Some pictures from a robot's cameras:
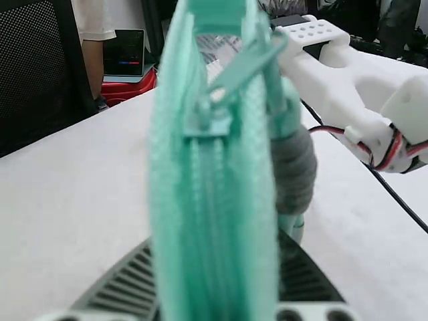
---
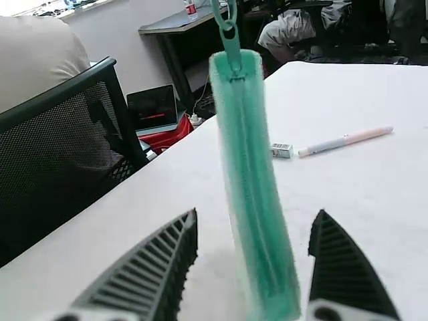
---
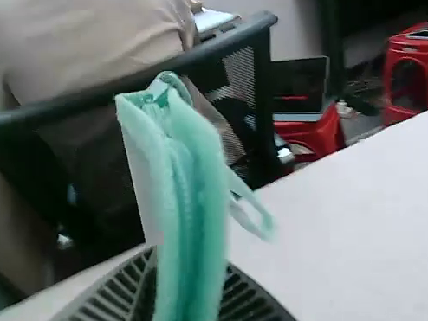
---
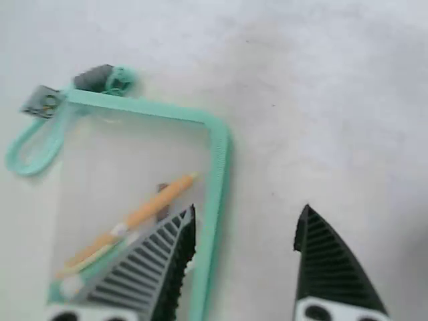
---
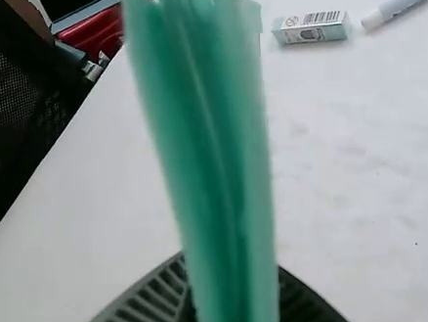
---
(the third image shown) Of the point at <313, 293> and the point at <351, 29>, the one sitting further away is the point at <351, 29>.
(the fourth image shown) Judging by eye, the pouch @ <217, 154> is 222 millimeters from the camera.
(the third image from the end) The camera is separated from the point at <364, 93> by 2108 millimeters.
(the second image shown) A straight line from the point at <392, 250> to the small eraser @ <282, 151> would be 214 millimeters long.
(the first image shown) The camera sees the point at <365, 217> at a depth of 284 millimeters.
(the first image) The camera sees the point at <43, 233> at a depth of 299 millimeters.
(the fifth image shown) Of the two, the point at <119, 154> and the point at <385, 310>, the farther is the point at <119, 154>.
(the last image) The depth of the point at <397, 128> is 238 millimeters.
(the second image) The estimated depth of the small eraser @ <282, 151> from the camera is 473 millimeters.
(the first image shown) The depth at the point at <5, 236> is 301 millimeters.
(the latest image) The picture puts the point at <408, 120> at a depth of 237 millimeters.
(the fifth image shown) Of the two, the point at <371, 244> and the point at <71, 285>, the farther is the point at <71, 285>.
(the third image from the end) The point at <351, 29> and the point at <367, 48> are 156 millimeters apart.
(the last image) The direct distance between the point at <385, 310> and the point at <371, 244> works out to 32 millimeters.
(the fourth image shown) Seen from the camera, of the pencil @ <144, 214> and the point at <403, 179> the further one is the pencil @ <144, 214>.
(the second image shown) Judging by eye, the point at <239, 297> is 309 millimeters from the camera.
